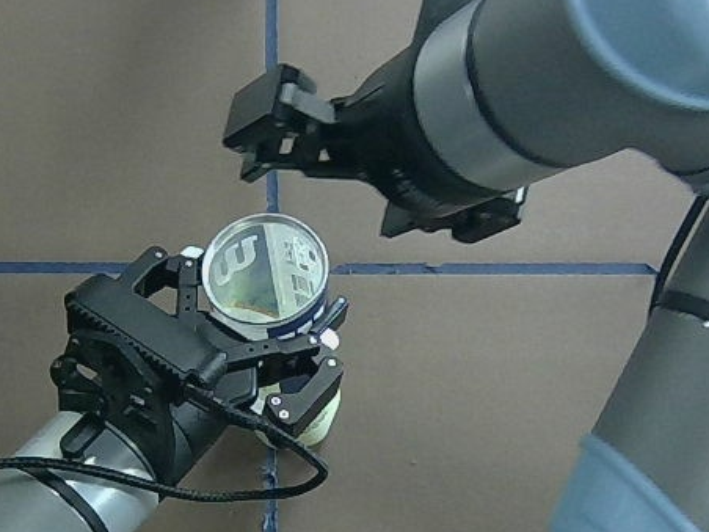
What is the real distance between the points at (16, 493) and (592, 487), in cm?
28.5
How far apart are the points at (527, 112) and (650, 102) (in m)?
0.05
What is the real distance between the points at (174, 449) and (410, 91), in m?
0.23
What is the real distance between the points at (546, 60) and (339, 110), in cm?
16.1
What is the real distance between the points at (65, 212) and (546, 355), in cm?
41.2
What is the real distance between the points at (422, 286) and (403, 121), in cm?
44.4
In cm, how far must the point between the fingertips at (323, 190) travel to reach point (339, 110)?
10.7
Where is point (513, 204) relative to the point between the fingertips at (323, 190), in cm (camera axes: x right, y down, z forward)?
9.2, 2.1, -7.4
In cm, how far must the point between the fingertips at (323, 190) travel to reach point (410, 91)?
16.4
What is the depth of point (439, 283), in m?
0.89
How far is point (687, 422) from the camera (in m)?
0.38
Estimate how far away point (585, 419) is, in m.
0.85
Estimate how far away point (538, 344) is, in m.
0.88
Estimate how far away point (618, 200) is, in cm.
92.8
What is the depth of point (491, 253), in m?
0.90
